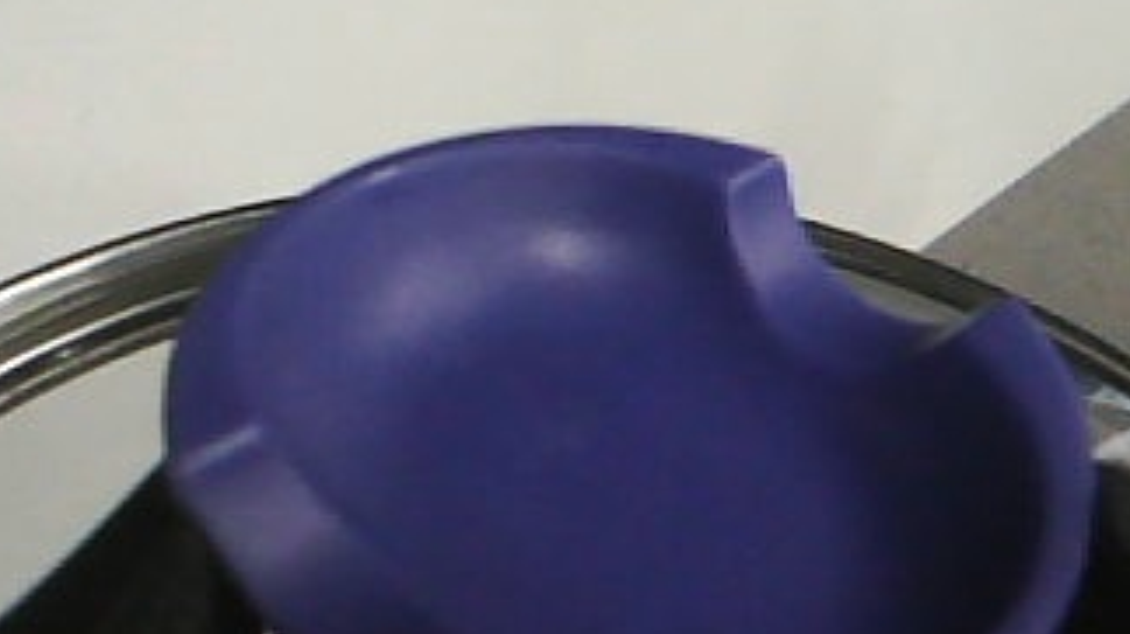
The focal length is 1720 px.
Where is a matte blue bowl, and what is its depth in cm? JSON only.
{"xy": [551, 446], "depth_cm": 12.2}
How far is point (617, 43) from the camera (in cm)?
48.9
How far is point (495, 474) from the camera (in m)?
0.119
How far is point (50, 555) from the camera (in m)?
0.379
